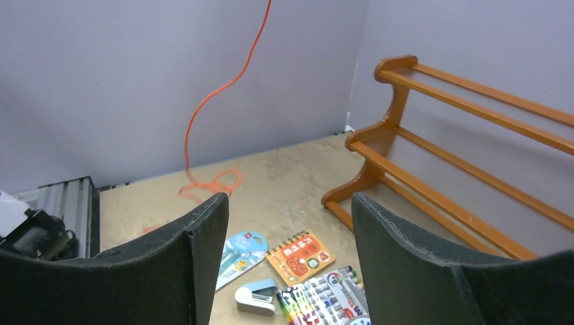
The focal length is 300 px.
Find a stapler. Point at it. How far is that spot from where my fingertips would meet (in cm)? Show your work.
Where the fingertips would meet: at (289, 197), depth ≈ 15.0 cm
Stapler: at (254, 294), depth ≈ 45.1 cm
Forward = object depth - fingertip depth = 45.1 - 15.0 = 30.1 cm
Right of the fingertips ≈ -5.7 cm
Down from the fingertips ≈ 18.1 cm
Distance = √(forward² + right² + down²) = √(30.1² + (-5.7)² + 18.1²) = 35.6 cm
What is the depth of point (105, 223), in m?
0.58
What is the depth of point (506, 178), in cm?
49.8
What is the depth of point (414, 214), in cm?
63.6
